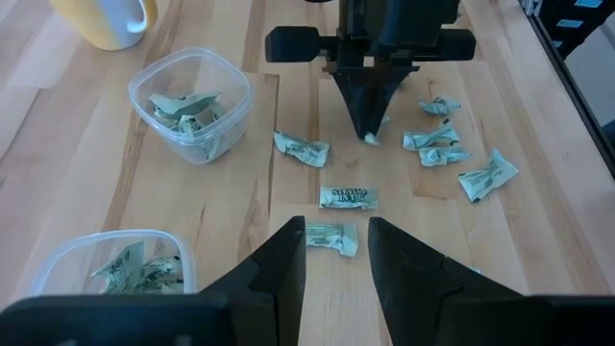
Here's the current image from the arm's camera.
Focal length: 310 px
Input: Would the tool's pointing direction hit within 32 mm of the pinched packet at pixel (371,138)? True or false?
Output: False
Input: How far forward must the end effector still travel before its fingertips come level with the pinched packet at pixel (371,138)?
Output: 206 mm forward.
